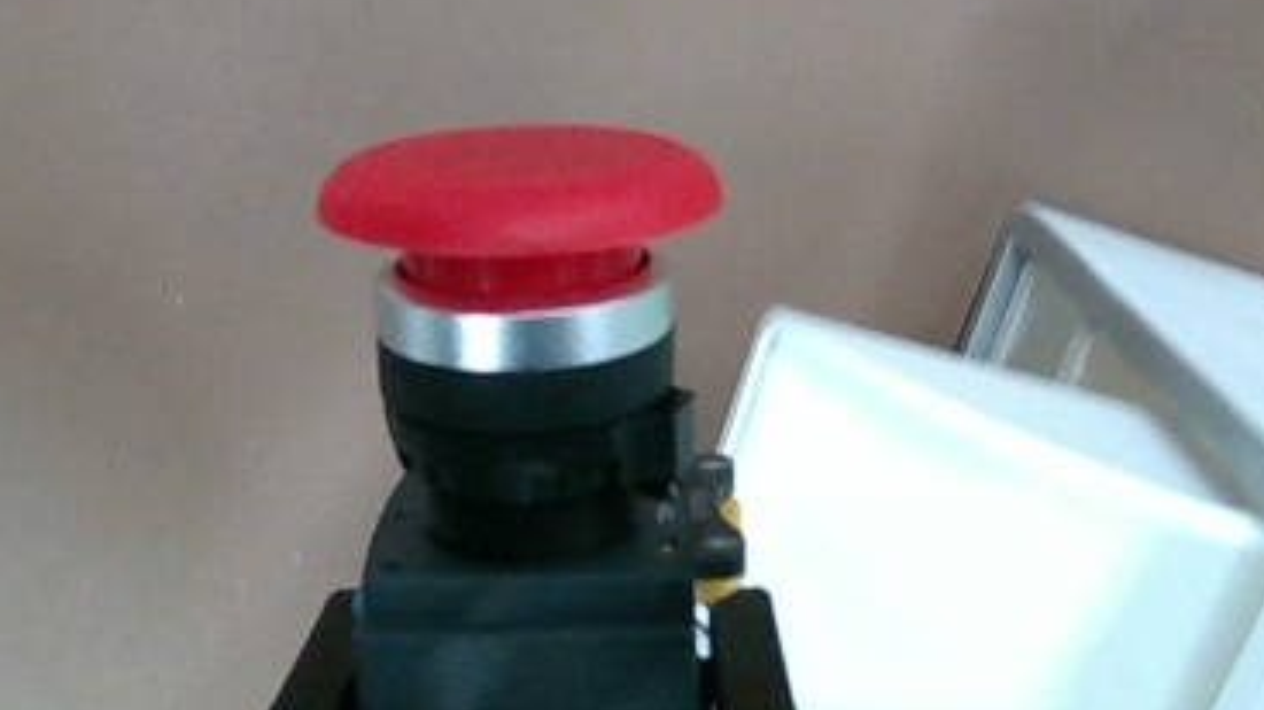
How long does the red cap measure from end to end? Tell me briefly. Estimated 0.038 m.
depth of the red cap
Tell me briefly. About 0.122 m from the camera.
